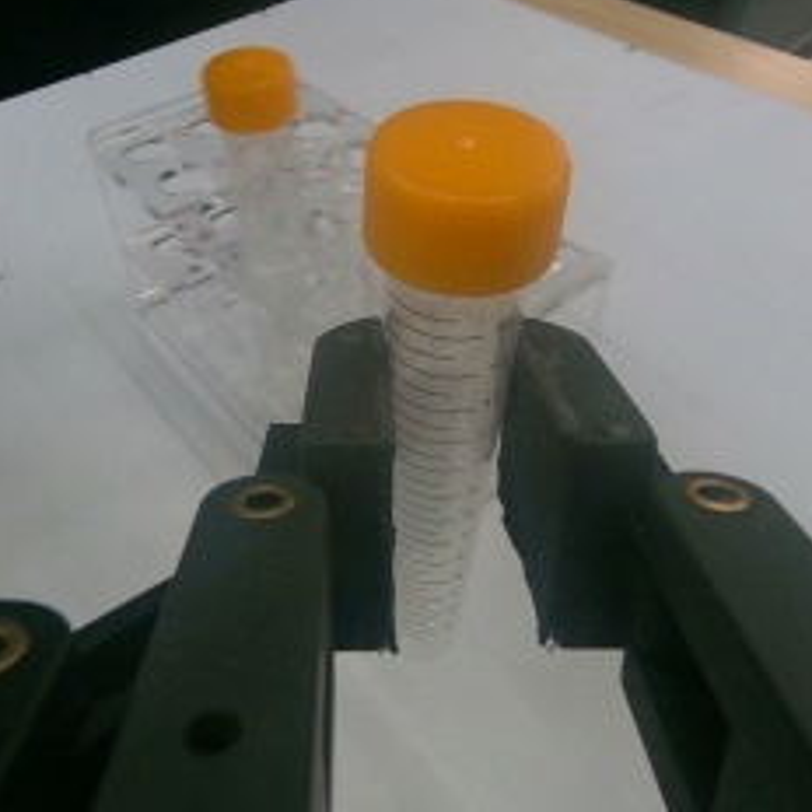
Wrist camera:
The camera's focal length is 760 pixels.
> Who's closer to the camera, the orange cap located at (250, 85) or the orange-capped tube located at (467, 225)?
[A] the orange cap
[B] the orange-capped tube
[B] the orange-capped tube
